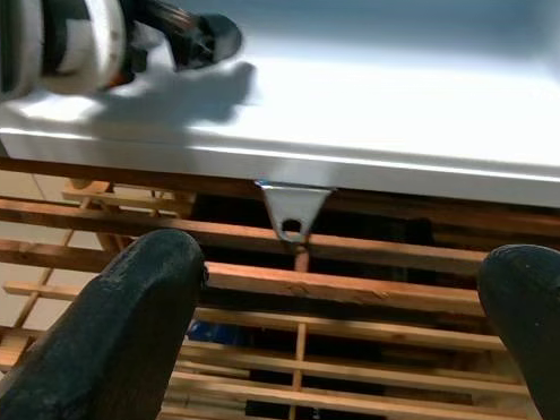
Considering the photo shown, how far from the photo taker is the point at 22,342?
1.400 feet

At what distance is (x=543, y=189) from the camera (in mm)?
254

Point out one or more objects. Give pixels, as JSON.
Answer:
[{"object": "wooden rack", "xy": [321, 351]}]

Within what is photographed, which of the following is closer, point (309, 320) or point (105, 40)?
point (105, 40)

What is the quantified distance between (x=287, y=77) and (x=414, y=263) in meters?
0.145

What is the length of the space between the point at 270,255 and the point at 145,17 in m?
0.141

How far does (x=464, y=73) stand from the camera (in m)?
0.304

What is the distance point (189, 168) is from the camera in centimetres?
28.0

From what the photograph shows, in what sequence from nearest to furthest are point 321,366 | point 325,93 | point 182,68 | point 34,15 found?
point 34,15
point 182,68
point 325,93
point 321,366

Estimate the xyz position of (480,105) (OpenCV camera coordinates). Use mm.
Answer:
(125, -65, 278)

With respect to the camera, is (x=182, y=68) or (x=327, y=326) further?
(x=327, y=326)

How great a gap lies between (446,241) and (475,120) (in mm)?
81

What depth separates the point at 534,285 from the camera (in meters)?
0.076

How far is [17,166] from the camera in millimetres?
301

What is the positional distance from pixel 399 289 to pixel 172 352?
0.178 m

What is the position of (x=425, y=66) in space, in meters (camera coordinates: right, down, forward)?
(0.101, -0.099, 0.311)

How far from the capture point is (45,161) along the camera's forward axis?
0.298m

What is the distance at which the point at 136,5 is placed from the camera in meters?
0.220
